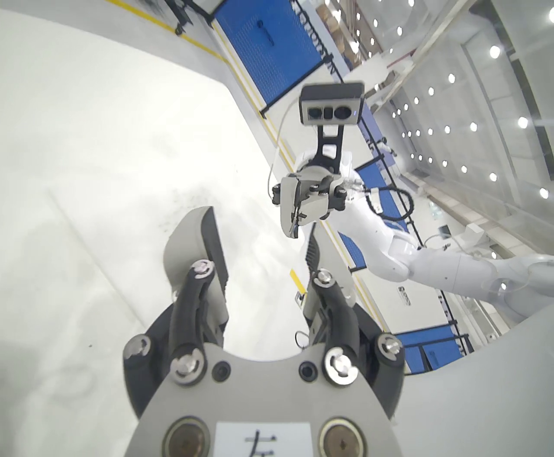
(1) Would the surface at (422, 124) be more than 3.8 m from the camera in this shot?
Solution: Yes.
